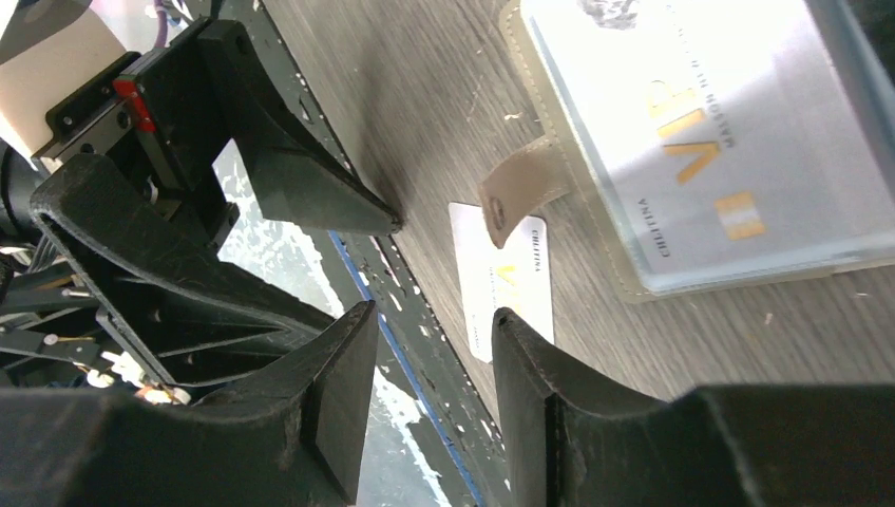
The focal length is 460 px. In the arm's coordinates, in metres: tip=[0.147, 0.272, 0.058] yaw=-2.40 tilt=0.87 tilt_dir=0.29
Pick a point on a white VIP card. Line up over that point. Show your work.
White VIP card: at (505, 275)
Going straight down, the gripper lands at: (532, 257)
Gap right in the image ≈ -0.014 m
Gap up in the image ≈ -0.015 m
Image right, in the arm's axes = (cos(yaw), sin(yaw)) = (cos(-2.40), sin(-2.40)) = (-0.737, -0.675)
Image up, in the arm's axes = (-sin(yaw), cos(yaw)) = (0.675, -0.737)
Move = gap right × image right + gap up × image up = -0.014 × (-0.737, -0.675) + (-0.015) × (0.675, -0.737) = (0.000, 0.021) m
Goal = tip + move = (0.147, 0.272) + (0.000, 0.021) = (0.147, 0.293) m
Length of the move = √(0.000² + 0.021²) = 0.021 m
Lined up before moving (within 0.02 m)? 0.021 ≥ 0.02, so no
